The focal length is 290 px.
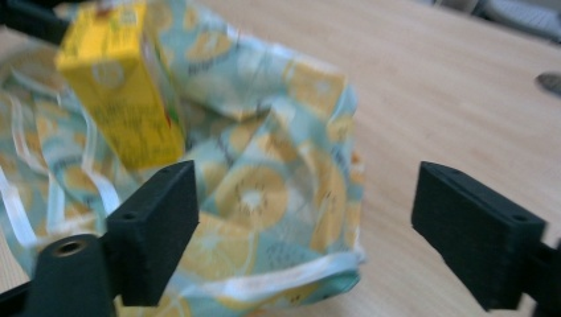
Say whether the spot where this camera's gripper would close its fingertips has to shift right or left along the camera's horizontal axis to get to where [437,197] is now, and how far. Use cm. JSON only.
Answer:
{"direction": "right", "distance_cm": 3.8}

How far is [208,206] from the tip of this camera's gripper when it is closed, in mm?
92

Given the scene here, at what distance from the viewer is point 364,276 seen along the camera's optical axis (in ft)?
0.575

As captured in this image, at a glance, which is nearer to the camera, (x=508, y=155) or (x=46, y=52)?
(x=508, y=155)

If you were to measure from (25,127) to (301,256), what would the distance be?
0.849ft

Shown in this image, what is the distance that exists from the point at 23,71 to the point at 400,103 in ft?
1.233

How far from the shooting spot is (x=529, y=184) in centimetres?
21.7

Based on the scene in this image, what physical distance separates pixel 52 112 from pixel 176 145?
141 mm

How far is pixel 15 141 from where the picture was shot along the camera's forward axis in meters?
0.232

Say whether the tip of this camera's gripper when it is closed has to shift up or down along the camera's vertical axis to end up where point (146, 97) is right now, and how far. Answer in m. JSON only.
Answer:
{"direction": "up", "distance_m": 0.043}

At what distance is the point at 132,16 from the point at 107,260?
0.539ft

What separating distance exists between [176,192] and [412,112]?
24.6 centimetres

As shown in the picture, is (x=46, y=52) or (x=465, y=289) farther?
(x=46, y=52)

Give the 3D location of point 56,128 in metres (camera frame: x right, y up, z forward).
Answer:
(-0.187, 0.025, 0.238)

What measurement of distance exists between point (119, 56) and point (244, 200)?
0.108 m

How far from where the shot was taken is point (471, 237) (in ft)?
0.238

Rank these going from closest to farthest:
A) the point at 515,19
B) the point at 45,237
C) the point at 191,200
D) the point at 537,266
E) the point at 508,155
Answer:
the point at 537,266, the point at 191,200, the point at 45,237, the point at 508,155, the point at 515,19

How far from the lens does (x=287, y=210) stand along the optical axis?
179mm

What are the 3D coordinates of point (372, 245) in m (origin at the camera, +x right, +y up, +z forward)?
(0.060, -0.057, 0.188)

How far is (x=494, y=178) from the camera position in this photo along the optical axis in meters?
0.220

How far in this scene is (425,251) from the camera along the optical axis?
185 mm

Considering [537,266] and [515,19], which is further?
[515,19]

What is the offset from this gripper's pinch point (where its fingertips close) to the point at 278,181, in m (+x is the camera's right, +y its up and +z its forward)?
(-0.010, -0.009, 0.075)

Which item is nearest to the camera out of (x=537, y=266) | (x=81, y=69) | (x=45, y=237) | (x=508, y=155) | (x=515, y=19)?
(x=537, y=266)

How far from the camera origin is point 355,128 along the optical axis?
254 millimetres

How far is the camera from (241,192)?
0.611 ft

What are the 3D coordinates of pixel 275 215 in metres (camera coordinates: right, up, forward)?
(-0.003, -0.036, 0.178)
